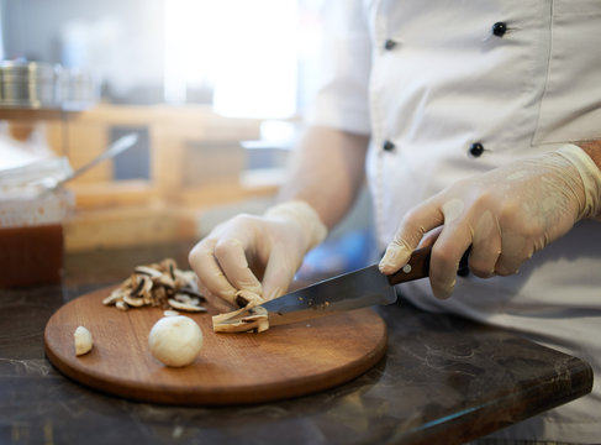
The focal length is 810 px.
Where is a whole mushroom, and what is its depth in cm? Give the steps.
Location: (175, 340)
Edges: (148, 338), (201, 343)
Apparent span = sqrt((201 - 148)^2 + (343 - 338)^2) = 53 px
Physical span: about 4.8 cm
Depth = focal length * physical span / apparent span = 810 * 4.8 / 53 = 73.4 cm
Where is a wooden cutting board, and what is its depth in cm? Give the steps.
Location: (217, 355)
Edges: (47, 352), (380, 357)
Apparent span = sqrt((380 - 47)^2 + (357 - 352)^2) = 333 px
Physical span: about 31.3 cm
Depth = focal length * physical span / apparent span = 810 * 31.3 / 333 = 76.1 cm
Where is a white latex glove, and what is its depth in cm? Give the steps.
Location: (257, 251)
Edges: (199, 279), (321, 221)
Apparent span = sqrt((321 - 199)^2 + (279 - 221)^2) = 135 px
Physical span: about 15.3 cm
Depth = focal length * physical span / apparent span = 810 * 15.3 / 135 = 91.8 cm
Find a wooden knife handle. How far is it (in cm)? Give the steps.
Location: (423, 266)
Edges: (388, 276), (468, 257)
Apparent span = sqrt((468 - 388)^2 + (276 - 257)^2) = 82 px
Physical span: about 8.5 cm
Depth = focal length * physical span / apparent span = 810 * 8.5 / 82 = 84.0 cm
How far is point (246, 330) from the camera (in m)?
0.824
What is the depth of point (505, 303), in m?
0.906
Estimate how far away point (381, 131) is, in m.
1.033
